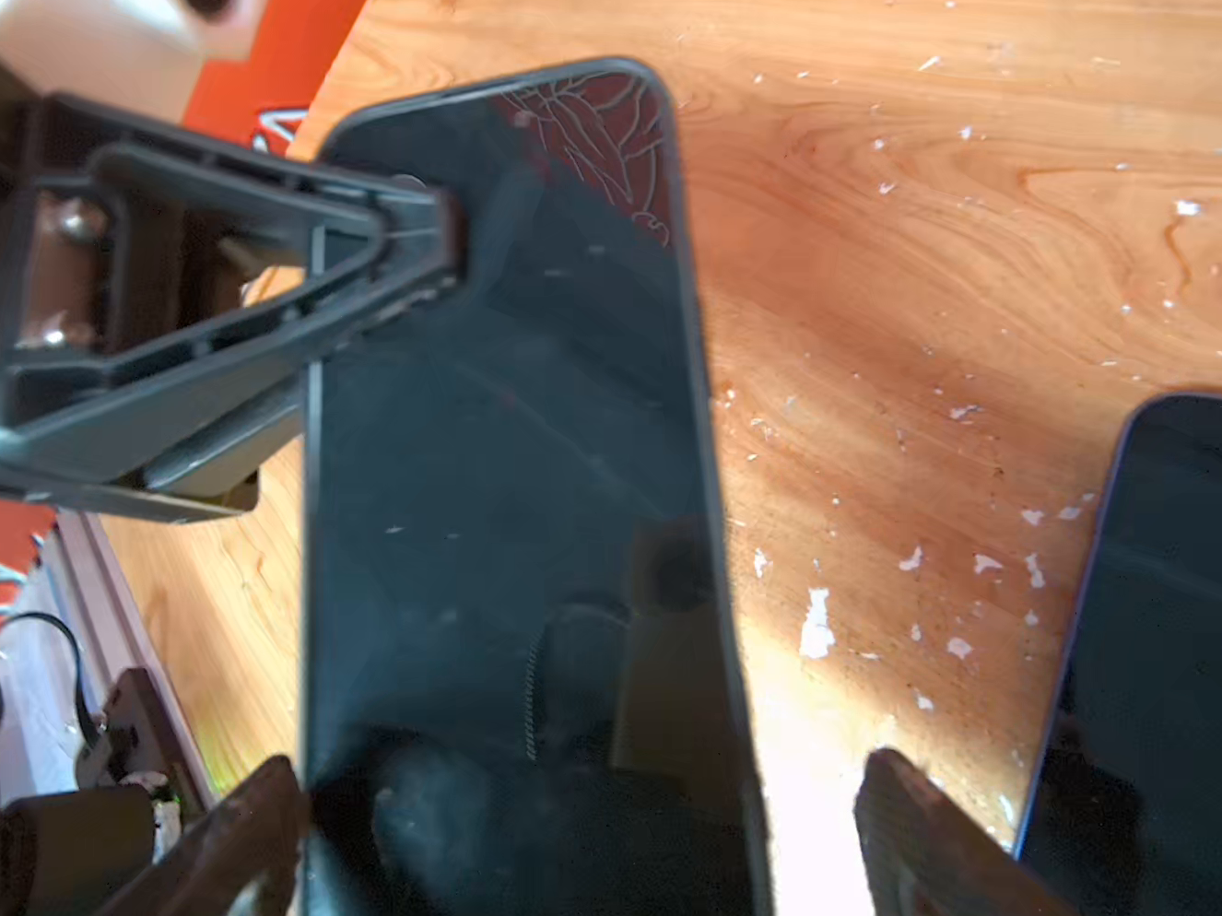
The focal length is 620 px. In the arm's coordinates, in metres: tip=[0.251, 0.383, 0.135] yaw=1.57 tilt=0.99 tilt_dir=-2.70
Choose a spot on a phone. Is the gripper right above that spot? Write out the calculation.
Phone: at (533, 851)
Spot straight below the gripper: (576, 783)
Gap right in the image ≈ -0.004 m
Gap up in the image ≈ -0.008 m
Image right, in the arm's axes = (cos(yaw), sin(yaw)) = (cos(1.57), sin(1.57)) = (0.001, 1.000)
Image up, in the arm's axes = (-sin(yaw), cos(yaw)) = (-1.000, 0.001)
Move = gap right × image right + gap up × image up = -0.004 × (0.001, 1.000) + (-0.008) × (-1.000, 0.001) = (0.008, -0.004) m
Target = tip + move = (0.251, 0.383) + (0.008, -0.004) = (0.259, 0.379) m
Distance to move = √(0.008² + (-0.004)²) = 0.009 m
Lined up (within 0.02 m)? 0.009 < 0.02, so yes
